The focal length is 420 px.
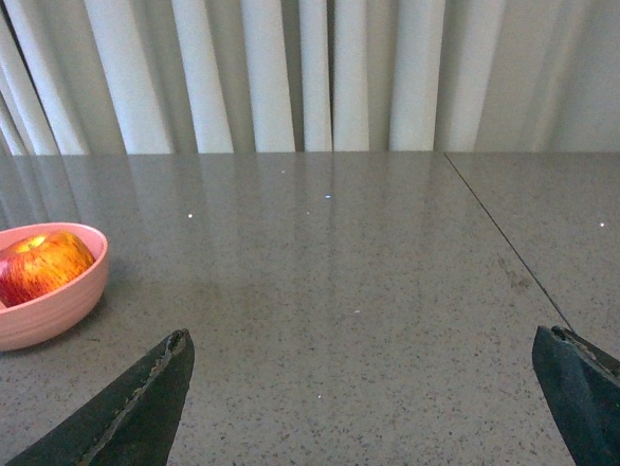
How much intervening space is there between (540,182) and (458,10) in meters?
0.28

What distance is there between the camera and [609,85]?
0.67 meters

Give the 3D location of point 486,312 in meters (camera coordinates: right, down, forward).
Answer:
(0.146, 0.066, 0.345)

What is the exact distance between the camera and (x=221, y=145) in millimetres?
723

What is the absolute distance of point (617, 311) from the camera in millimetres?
343

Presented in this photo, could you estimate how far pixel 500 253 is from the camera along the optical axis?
42.6 centimetres

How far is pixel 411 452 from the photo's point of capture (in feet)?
0.78

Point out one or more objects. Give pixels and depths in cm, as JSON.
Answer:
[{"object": "bowl", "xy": [41, 303], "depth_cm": 28.7}]

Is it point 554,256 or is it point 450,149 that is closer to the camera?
point 554,256

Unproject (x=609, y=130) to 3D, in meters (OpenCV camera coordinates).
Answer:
(0.510, -0.174, 0.705)

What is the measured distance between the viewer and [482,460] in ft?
0.76

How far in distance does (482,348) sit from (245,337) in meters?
0.18

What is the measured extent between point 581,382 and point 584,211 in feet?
1.69

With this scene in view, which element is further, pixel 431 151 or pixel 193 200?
pixel 431 151

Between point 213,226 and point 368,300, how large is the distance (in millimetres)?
219

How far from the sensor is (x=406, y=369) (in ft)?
0.96

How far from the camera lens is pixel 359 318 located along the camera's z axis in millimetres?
342

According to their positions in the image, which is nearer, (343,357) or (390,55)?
(343,357)
